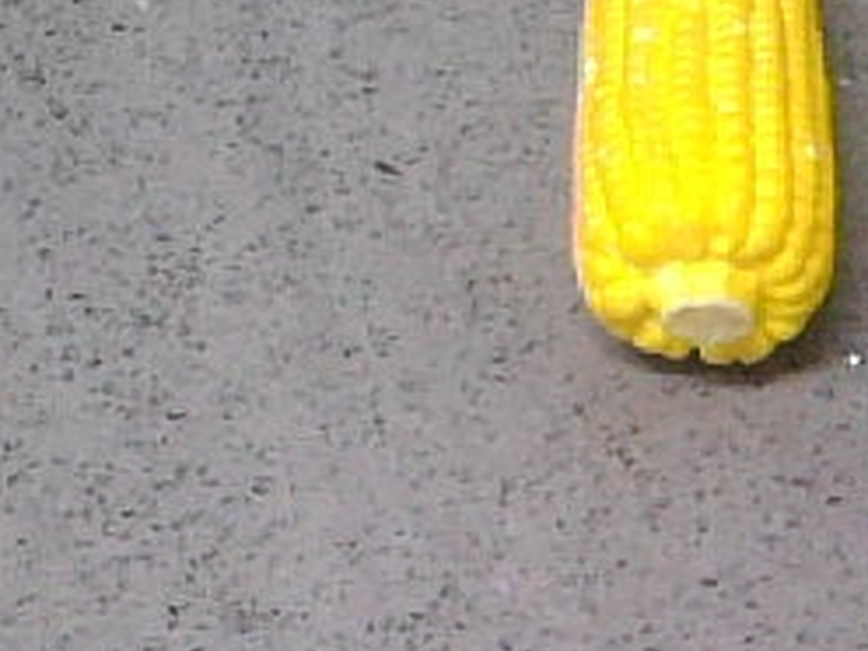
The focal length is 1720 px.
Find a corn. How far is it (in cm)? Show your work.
Pixel: (705, 106)
Opposite edges: (586, 52), (820, 52)
Size in the image = 820 - 586 = 234 px
True size ~ 4.7 cm
Depth = focal length * true size / size in the image = 1720 * 4.7 / 234 = 34.5 cm
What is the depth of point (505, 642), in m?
0.311
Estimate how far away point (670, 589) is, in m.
0.317
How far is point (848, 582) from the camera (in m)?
0.318
